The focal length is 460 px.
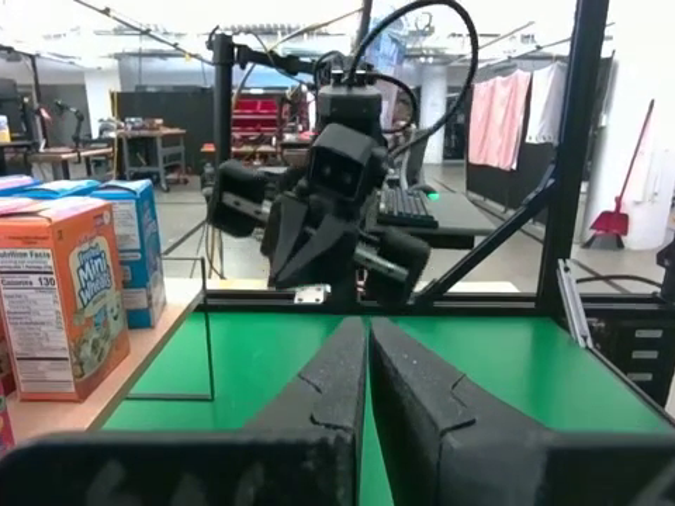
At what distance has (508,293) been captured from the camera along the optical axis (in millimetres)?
868

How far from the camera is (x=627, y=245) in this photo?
4.246 m

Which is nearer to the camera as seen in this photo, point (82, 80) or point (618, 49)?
point (618, 49)

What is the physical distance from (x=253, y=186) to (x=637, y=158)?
4606mm

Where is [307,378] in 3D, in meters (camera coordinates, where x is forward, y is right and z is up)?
(0.073, -0.005, -0.020)

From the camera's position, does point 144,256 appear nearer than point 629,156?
Yes

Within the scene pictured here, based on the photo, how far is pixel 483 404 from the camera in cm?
6.5

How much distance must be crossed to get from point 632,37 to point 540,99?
1.120 m

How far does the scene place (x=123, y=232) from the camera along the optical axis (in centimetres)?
36.6

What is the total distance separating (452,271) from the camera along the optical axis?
78.1 centimetres

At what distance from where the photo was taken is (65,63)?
462.6 cm

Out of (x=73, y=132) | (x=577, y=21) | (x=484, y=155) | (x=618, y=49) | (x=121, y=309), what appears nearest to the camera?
(x=121, y=309)

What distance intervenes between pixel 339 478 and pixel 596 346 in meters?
0.906

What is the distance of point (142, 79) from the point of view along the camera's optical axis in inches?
187.90

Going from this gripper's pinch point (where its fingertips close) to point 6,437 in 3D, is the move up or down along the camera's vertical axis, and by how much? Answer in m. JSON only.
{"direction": "down", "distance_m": 0.074}

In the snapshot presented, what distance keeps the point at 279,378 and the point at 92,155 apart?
5010mm

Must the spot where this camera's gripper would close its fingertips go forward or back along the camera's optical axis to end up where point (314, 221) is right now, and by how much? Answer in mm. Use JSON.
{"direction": "forward", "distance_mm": 253}

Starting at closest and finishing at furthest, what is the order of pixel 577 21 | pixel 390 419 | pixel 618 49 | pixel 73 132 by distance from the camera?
pixel 390 419 → pixel 577 21 → pixel 618 49 → pixel 73 132

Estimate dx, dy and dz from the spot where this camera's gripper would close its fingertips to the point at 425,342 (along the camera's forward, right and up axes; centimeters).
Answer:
(59.0, 12.7, -11.7)

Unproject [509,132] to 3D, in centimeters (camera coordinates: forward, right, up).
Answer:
(516.0, 192.6, 134.8)

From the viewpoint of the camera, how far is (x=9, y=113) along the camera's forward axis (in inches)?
152.55

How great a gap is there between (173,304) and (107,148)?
16.711 ft

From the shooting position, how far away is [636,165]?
4044 mm

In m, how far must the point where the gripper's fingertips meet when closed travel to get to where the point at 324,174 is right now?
0.260

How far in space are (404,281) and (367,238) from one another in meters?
0.045

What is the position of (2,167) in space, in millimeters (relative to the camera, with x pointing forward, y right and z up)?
(3716, -2821, 716)
